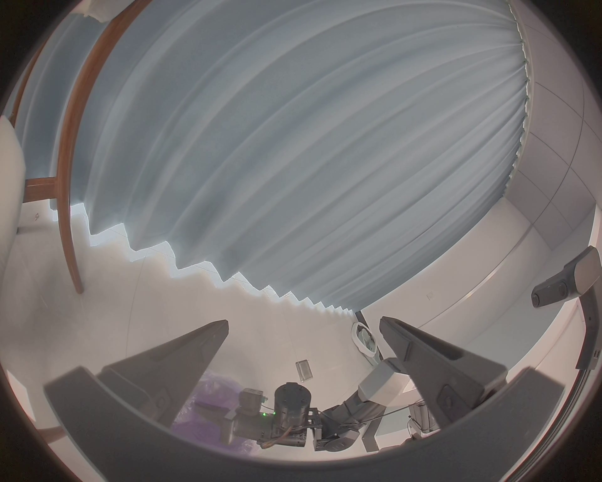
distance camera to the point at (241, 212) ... 548 millimeters.
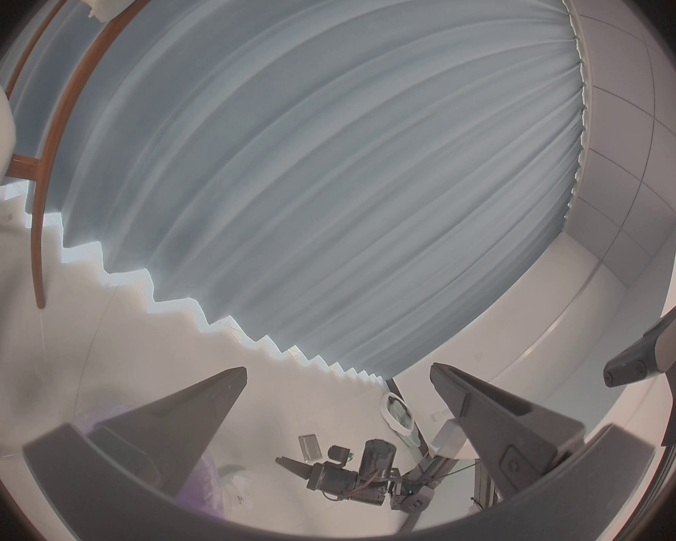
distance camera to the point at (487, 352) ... 1631 millimeters.
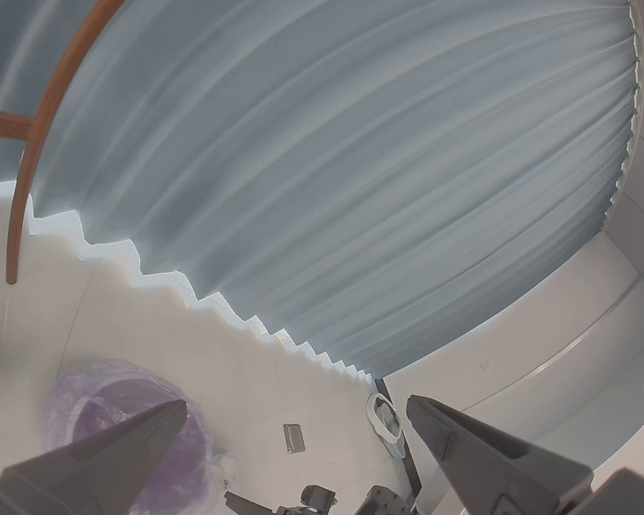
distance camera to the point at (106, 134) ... 385 millimeters.
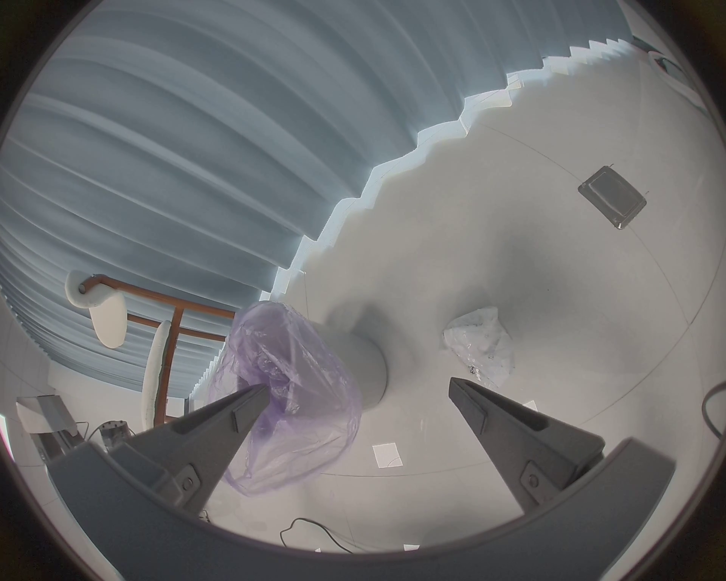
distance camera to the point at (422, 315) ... 390 millimeters.
